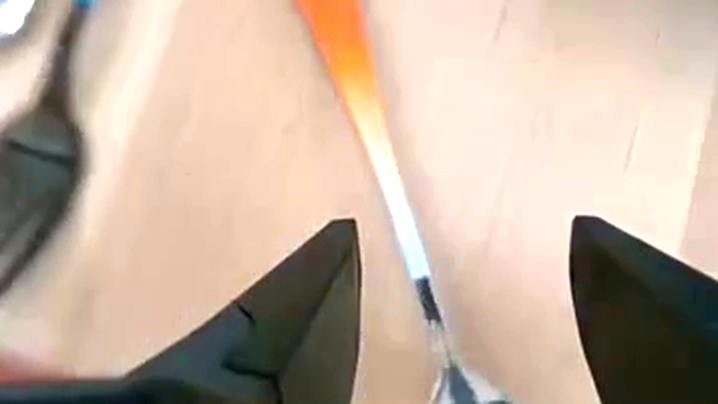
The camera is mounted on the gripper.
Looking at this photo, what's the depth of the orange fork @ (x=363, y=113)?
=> In camera coordinates, the orange fork @ (x=363, y=113) has a depth of 0.163 m.
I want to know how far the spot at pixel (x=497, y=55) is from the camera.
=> In this image, the depth of the spot at pixel (x=497, y=55) is roughly 0.166 m.
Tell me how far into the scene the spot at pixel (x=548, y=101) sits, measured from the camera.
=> The spot at pixel (x=548, y=101) is at a depth of 0.164 m.
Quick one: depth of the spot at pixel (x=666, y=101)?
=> Measured from the camera, the spot at pixel (x=666, y=101) is 0.163 m away.
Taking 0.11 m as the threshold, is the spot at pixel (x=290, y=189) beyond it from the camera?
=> Yes.
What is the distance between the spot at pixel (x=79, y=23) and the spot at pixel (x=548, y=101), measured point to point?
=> The segment joining the spot at pixel (x=79, y=23) and the spot at pixel (x=548, y=101) has a length of 0.124 m.
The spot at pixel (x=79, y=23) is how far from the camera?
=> The range from the camera to the spot at pixel (x=79, y=23) is 0.171 m.
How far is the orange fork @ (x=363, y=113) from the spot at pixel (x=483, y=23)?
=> Measured in 3D, the distance from the orange fork @ (x=363, y=113) to the spot at pixel (x=483, y=23) is 0.040 m.
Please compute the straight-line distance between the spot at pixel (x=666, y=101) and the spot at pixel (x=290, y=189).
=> The distance from the spot at pixel (x=666, y=101) to the spot at pixel (x=290, y=189) is 0.099 m.
